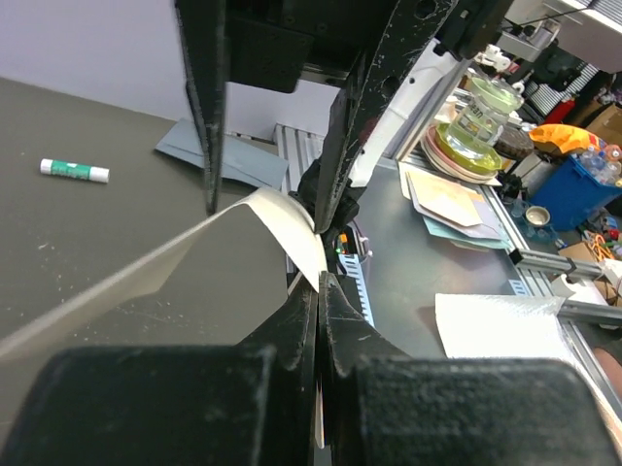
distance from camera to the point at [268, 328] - 0.091 m.
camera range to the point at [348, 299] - 0.571 m.
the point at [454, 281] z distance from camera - 0.694 m.
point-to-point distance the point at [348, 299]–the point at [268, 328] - 0.491 m.
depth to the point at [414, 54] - 0.153 m.
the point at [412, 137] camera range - 0.871 m.
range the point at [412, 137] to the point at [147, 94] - 0.567 m.
